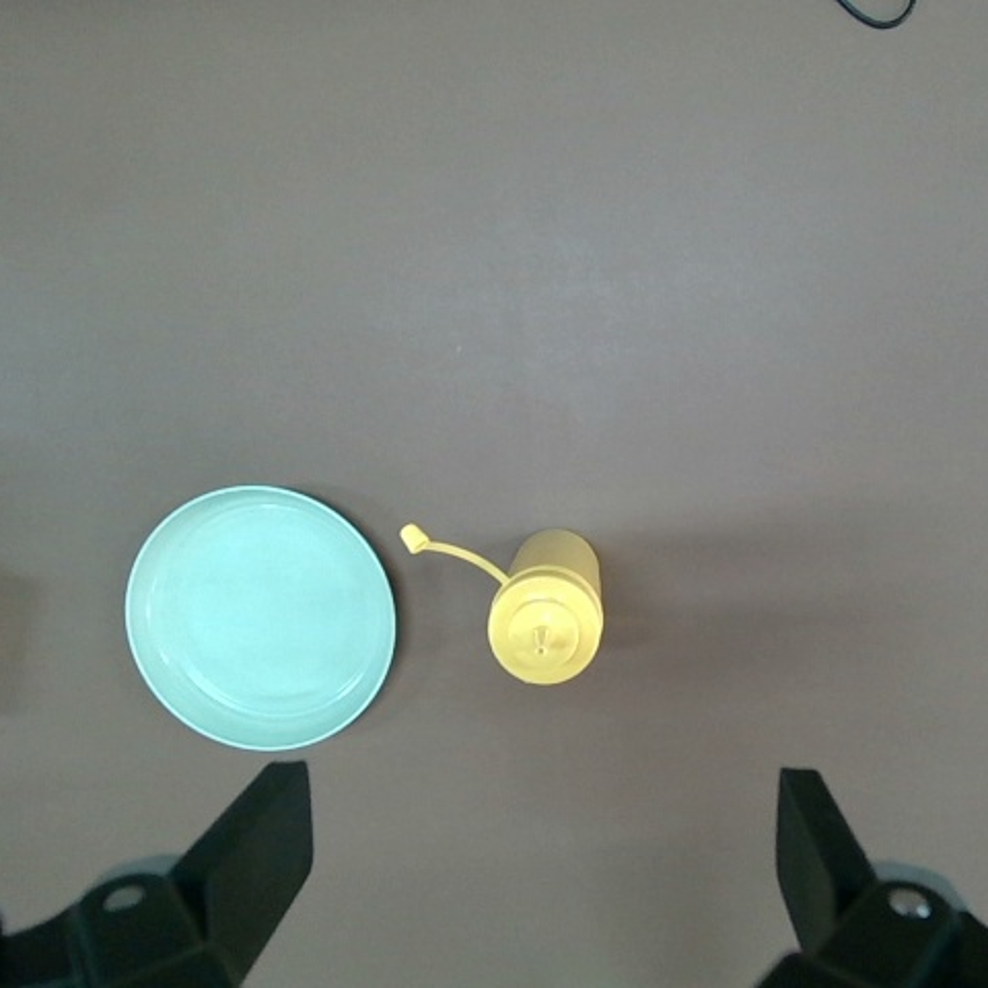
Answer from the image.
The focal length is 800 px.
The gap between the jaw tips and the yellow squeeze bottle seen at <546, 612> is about 26.0 centimeters.
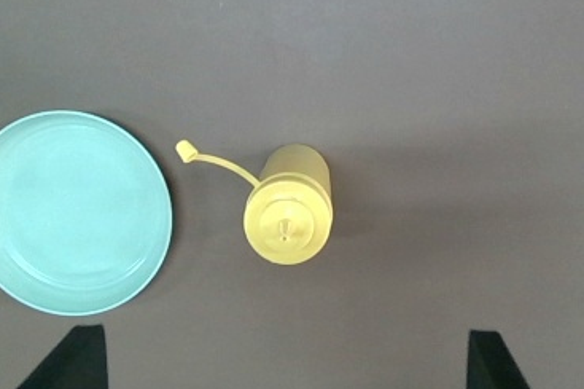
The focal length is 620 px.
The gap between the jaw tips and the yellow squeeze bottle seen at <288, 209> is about 25.9 centimeters.
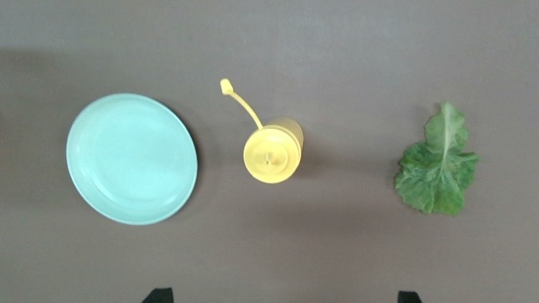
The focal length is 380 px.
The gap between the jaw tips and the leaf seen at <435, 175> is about 44.5 centimeters.
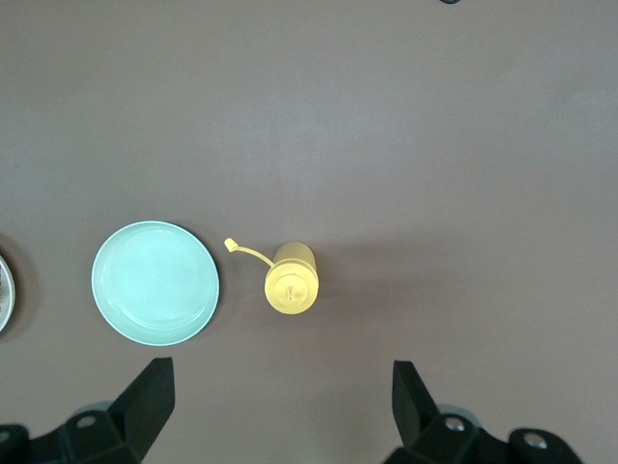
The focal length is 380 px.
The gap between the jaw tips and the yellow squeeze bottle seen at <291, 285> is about 25.7 centimeters.
